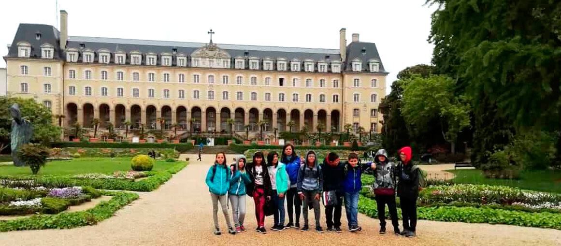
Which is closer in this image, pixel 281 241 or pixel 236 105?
pixel 281 241

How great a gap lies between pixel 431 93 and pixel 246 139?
103ft

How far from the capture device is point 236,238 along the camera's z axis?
7.29m

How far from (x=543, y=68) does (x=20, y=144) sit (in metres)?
21.5

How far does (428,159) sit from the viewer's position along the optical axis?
34688 millimetres

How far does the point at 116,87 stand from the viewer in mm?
60094

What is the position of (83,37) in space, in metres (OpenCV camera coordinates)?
(-25.42, -10.99, 62.19)

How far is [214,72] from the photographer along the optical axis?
61906 millimetres

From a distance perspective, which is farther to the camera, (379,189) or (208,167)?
(208,167)

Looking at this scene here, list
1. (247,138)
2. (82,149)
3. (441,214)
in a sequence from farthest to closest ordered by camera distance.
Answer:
(247,138)
(82,149)
(441,214)

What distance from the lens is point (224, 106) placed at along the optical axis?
205 feet

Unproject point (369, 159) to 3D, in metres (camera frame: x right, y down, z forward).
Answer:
(6.92, 2.86, 37.44)

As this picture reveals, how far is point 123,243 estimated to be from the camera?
22.6 ft

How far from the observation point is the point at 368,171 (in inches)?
303

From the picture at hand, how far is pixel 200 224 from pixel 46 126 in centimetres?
3937

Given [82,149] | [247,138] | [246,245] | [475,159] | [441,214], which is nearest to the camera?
[246,245]

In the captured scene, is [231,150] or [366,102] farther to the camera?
[366,102]

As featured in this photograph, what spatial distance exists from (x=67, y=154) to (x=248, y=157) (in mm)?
14707

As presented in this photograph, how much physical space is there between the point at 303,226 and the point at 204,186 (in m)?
8.73

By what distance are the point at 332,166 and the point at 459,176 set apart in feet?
42.3

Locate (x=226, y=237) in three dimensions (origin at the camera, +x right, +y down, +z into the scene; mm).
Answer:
(-825, 1745, 7332)

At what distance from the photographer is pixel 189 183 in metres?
17.0

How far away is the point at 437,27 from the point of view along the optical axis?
1368 centimetres
